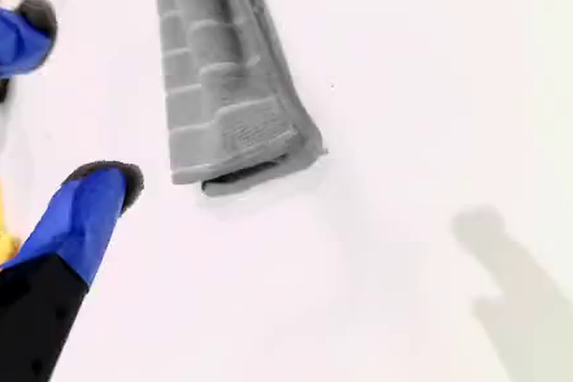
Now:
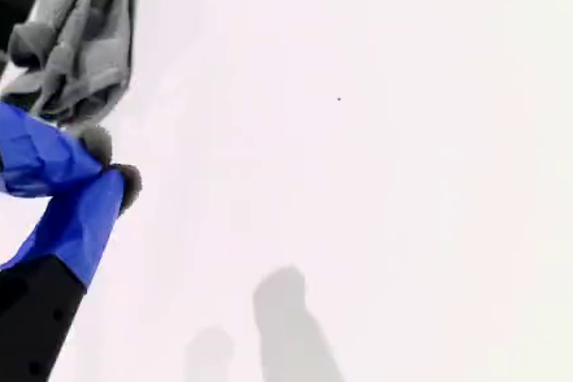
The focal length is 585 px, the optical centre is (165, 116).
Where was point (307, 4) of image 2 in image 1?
out of view
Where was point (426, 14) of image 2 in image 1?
out of view
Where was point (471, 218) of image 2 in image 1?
out of view
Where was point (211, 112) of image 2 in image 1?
out of view
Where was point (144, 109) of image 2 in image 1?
out of view
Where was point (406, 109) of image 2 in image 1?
out of view
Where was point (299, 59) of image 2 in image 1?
out of view
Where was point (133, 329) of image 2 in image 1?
[438, 168]
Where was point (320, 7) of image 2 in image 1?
out of view
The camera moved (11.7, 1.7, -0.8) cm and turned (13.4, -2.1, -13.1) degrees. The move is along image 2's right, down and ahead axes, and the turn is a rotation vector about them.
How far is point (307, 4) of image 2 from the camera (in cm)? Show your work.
In image 1: out of view, so can't triangulate
Estimated depth ≈ 19.0 cm
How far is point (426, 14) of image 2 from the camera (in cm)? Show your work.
In image 1: out of view, so can't triangulate
Estimated depth ≈ 14.5 cm
